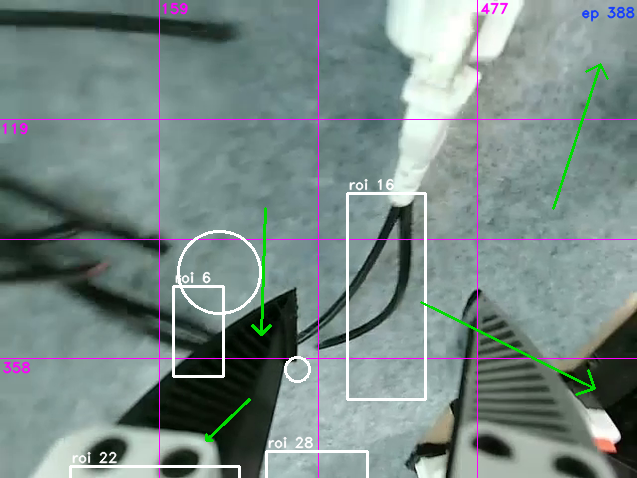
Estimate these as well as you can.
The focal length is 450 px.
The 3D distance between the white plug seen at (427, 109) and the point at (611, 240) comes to 0.119m.
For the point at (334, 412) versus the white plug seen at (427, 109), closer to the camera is the white plug seen at (427, 109).
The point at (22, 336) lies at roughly 0.176m from the camera.
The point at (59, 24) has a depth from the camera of 0.114m.
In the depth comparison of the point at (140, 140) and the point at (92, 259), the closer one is the point at (140, 140).
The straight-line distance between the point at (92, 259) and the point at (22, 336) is 0.051m.
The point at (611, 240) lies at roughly 0.176m from the camera.
